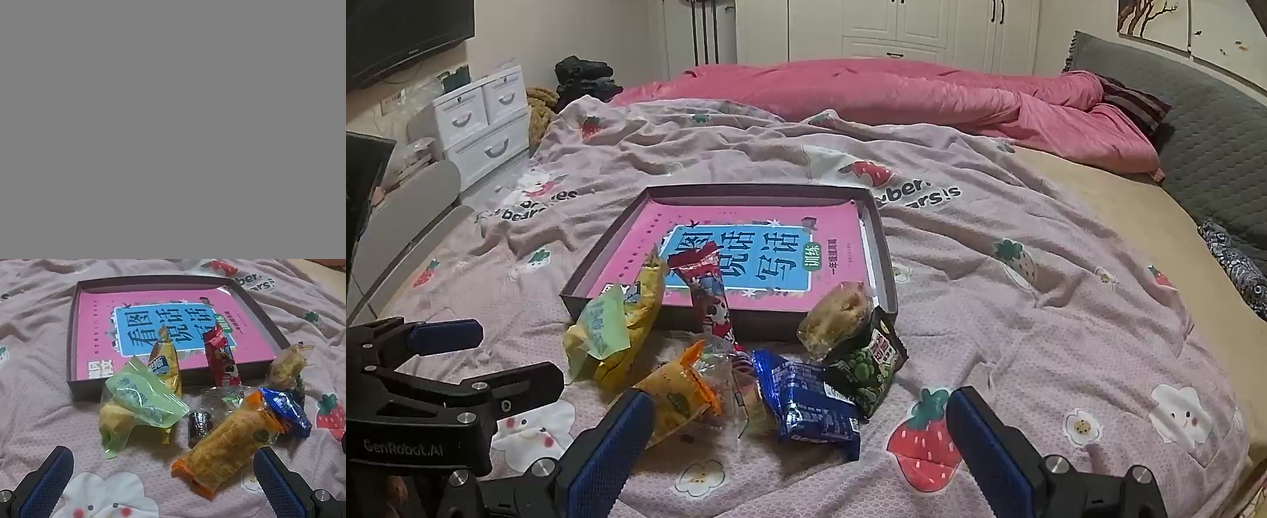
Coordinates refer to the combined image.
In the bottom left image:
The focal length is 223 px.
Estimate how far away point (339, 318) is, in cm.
39.6
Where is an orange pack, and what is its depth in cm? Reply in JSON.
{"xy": [228, 445], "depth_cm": 17.7}
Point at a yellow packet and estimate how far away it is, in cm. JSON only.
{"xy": [166, 366], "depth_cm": 21.4}
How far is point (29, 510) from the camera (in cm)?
6.0
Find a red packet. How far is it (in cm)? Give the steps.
Pixel: (222, 358)
Endpoints: (207, 361), (232, 352)
Size in the image = √((232 - 207)² + (361 - 352)²) = 27 px
Real size ≈ 2.7 cm
Depth = focal length × real size / size in the image = 223 × 2.7 / 27 = 22.3 cm
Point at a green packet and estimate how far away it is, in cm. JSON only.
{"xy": [141, 402], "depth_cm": 19.8}
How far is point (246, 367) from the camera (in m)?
0.26
